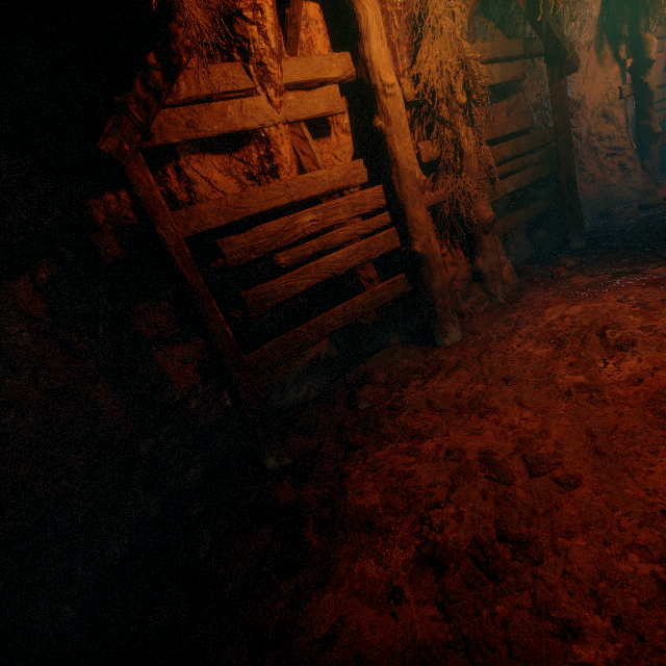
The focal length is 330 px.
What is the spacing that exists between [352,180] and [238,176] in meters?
1.16

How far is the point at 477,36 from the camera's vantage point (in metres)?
5.05

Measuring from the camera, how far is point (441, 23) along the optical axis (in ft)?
11.8

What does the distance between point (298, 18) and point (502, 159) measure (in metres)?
3.45

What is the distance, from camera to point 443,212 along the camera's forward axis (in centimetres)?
439

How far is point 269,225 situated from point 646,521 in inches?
127

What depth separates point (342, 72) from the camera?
132 inches

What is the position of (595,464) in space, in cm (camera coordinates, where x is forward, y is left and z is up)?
(210, -165, -83)

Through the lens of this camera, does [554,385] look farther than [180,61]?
Yes

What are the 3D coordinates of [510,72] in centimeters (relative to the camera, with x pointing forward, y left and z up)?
(486, -259, 380)

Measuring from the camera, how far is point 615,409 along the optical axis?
2.45 meters

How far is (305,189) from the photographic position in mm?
3238

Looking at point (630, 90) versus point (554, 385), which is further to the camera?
point (630, 90)

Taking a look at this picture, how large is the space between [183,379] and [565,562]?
3.16m

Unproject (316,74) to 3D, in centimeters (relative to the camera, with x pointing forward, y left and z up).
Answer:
(321, 16, 249)

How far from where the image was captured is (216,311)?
106 inches

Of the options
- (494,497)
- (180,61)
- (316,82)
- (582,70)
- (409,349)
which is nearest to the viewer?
(494,497)

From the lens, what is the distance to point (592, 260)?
5.25 meters

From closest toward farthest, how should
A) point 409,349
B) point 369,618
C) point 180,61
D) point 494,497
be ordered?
point 369,618 → point 494,497 → point 180,61 → point 409,349

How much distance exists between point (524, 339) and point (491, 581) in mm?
2807

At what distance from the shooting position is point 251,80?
2891 millimetres

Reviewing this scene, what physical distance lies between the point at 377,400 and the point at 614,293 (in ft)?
9.14

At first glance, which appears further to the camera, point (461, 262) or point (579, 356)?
point (461, 262)
